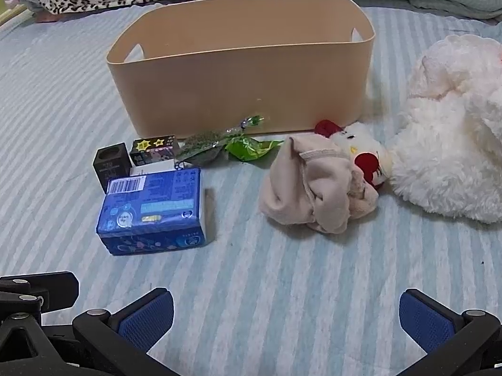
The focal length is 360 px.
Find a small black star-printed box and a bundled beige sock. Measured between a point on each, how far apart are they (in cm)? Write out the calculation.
Small black star-printed box: at (160, 148), depth ≈ 35.4 cm
Bundled beige sock: at (312, 184), depth ≈ 27.1 cm
Difference across the image ≈ 16.2 cm
Depth difference = 35.4 - 27.1 = 8.3 cm
Straight-line distance = √(difference across the image² + depth difference²) = √(16.2² + 8.3²) = 18.2 cm
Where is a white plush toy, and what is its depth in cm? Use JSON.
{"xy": [473, 150], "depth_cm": 27.1}
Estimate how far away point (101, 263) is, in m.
0.287
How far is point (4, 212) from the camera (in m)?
0.324
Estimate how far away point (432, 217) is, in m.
0.314
